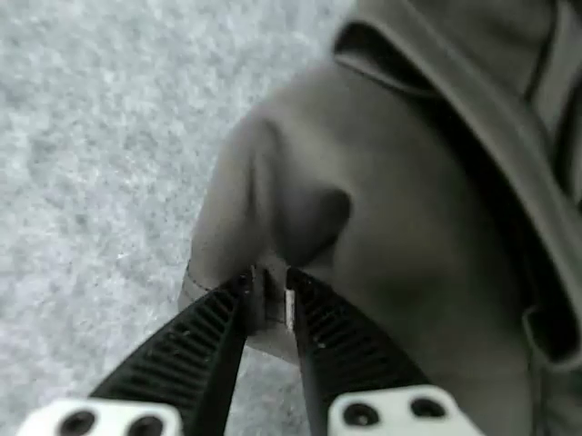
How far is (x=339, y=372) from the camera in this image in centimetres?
8.5

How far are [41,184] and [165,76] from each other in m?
0.044

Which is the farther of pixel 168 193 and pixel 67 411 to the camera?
pixel 168 193

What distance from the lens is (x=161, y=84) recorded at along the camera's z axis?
10.5cm

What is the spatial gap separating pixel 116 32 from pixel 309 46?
0.156 feet

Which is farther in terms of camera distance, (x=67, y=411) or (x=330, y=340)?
(x=330, y=340)

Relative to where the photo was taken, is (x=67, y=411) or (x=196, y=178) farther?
(x=196, y=178)

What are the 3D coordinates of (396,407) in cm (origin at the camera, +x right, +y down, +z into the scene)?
(2.0, 3.4, 7.3)

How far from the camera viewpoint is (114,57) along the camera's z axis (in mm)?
103

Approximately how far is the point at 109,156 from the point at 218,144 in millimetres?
28

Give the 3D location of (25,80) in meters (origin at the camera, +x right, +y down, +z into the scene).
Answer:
(-0.063, -0.033, 0.103)

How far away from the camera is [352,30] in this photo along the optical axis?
105 mm

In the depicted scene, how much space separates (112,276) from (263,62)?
7.3cm

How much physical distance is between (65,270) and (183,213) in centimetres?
3.8

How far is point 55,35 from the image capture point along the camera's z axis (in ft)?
0.330

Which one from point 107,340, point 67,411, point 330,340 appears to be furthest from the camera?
point 107,340

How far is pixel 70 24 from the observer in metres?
0.100

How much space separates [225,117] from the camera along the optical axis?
10.8 cm

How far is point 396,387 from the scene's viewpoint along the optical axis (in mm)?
80

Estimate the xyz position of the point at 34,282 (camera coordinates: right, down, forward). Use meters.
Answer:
(-0.070, 0.020, 0.117)

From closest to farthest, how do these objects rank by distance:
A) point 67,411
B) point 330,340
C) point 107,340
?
point 67,411, point 330,340, point 107,340

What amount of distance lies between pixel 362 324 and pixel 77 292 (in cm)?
8.0

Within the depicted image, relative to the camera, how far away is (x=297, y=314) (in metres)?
0.106
